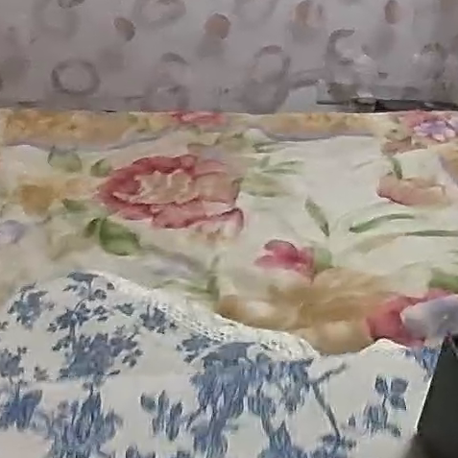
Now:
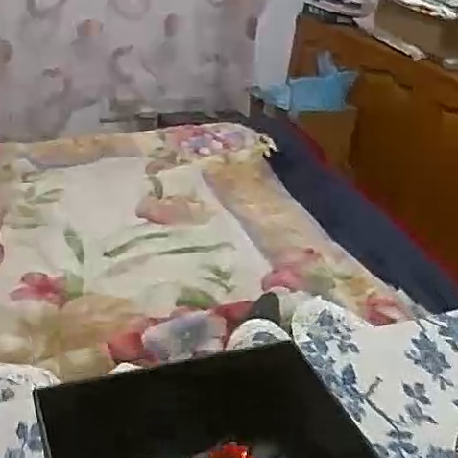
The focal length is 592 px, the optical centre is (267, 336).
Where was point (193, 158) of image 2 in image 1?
[428, 143]
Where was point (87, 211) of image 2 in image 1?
[328, 186]
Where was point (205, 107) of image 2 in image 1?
[424, 96]
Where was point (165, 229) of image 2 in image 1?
[409, 210]
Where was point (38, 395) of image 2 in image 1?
[451, 342]
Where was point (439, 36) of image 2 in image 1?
out of view
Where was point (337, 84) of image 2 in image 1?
out of view
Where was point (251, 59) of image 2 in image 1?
out of view
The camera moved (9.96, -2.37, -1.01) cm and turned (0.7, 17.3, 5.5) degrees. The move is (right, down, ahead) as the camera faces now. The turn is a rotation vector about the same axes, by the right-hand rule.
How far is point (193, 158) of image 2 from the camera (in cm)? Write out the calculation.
In image 1: (428, 143)
Lens distortion: too large to triangulate
Estimated depth ≈ 127.8 cm
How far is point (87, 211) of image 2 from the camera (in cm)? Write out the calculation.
In image 1: (328, 186)
Lens distortion: too large to triangulate
Estimated depth ≈ 104.4 cm
